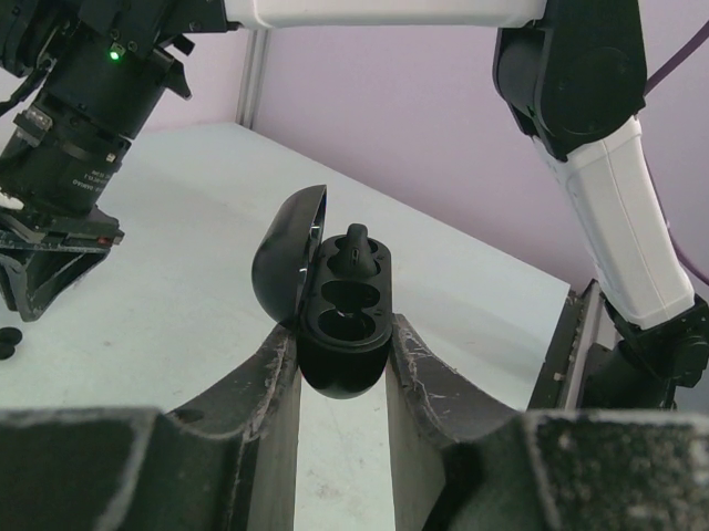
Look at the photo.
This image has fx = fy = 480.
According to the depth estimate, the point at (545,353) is 559 millimeters from the camera.
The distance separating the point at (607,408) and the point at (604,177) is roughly 266 millimeters.
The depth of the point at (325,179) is 829 millimeters.
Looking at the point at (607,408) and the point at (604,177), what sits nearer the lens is the point at (604,177).
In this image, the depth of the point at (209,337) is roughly 430 millimeters.
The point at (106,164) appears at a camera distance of 296 millimeters.
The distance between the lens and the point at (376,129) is 858 millimeters.
